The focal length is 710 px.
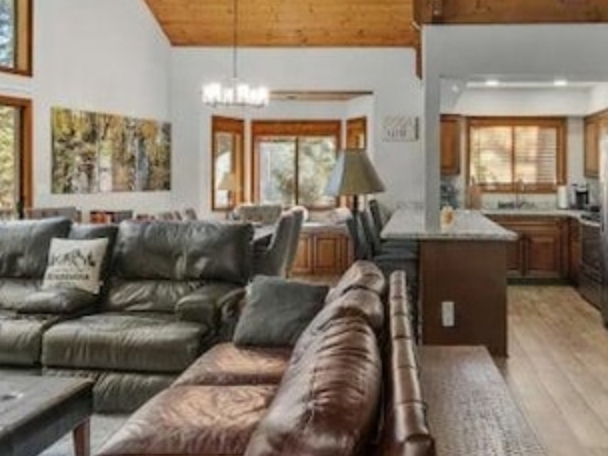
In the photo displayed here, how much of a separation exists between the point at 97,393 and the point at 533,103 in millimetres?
6497

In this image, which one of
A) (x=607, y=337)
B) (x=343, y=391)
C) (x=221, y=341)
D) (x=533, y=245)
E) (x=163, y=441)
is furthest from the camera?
(x=533, y=245)

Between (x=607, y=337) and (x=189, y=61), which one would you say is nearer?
(x=607, y=337)

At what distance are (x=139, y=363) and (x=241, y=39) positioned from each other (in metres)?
6.07

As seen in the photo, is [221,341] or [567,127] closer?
[221,341]

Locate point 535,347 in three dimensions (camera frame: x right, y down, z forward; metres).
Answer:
(1.76, 0.91, 5.25)

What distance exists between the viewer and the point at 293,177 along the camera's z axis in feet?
37.1

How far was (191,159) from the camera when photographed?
31.3 ft

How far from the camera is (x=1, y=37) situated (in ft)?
22.3

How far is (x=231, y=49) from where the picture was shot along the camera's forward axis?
9.35 metres

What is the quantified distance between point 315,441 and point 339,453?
0.19 feet

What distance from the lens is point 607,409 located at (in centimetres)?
384

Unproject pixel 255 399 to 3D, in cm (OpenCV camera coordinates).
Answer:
(-18, 65, 277)

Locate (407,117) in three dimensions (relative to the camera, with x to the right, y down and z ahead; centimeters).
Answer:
(133, -142, 893)

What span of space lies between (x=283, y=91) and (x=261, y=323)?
6127 millimetres

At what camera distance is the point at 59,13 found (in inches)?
290

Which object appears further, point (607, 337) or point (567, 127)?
point (567, 127)

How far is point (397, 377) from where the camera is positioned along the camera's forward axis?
1.76 meters

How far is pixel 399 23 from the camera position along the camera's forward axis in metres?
8.59

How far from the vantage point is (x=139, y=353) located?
13.0 ft

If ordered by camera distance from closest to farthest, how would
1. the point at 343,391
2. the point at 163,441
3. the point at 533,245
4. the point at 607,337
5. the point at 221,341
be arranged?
the point at 343,391 < the point at 163,441 < the point at 221,341 < the point at 607,337 < the point at 533,245

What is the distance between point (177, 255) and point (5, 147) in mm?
3083

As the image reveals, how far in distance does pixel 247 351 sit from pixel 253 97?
446 centimetres
